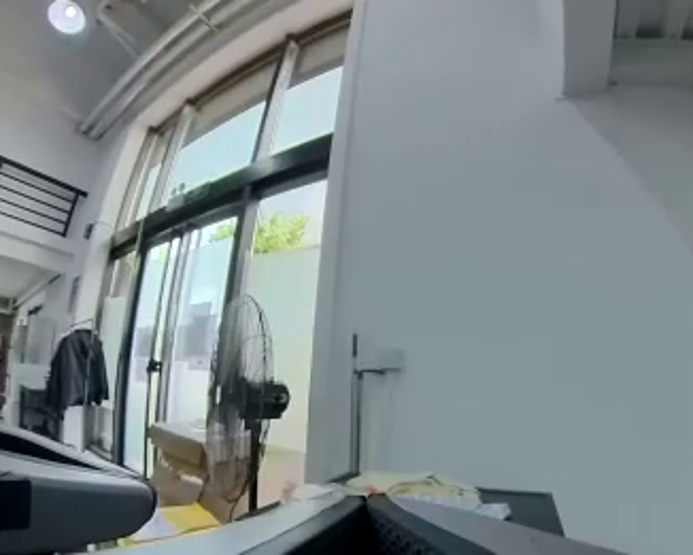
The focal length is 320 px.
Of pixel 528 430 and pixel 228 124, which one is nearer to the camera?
pixel 528 430

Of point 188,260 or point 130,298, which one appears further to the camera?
point 130,298

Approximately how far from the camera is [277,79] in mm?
2653

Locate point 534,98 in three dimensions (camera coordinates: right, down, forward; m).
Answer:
(0.797, -0.816, 1.228)

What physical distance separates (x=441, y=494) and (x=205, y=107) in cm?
411.0

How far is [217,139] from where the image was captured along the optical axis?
295.8cm

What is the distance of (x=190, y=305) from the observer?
2.368 meters

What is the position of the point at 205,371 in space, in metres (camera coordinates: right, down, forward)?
(-0.980, 0.614, 2.071)

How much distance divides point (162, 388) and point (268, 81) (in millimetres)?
2817

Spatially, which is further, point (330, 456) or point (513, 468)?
point (330, 456)

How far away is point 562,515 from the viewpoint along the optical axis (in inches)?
28.60

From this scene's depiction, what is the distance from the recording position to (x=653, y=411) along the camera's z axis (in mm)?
700

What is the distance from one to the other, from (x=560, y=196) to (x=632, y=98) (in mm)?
632

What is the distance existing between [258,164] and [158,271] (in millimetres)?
1351

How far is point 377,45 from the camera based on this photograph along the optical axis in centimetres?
181.3

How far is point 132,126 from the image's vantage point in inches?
146.17

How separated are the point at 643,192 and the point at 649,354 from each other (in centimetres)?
59.9

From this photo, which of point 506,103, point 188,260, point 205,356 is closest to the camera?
point 506,103

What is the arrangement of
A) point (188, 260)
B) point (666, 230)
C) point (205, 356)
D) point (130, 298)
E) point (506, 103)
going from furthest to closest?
point (130, 298) > point (188, 260) > point (205, 356) > point (506, 103) > point (666, 230)

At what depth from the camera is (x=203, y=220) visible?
2.592m

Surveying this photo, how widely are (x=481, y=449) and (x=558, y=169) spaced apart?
1092mm

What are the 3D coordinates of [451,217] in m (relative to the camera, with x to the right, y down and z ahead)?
(0.411, -0.243, 1.242)

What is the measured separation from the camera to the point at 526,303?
39.83 inches
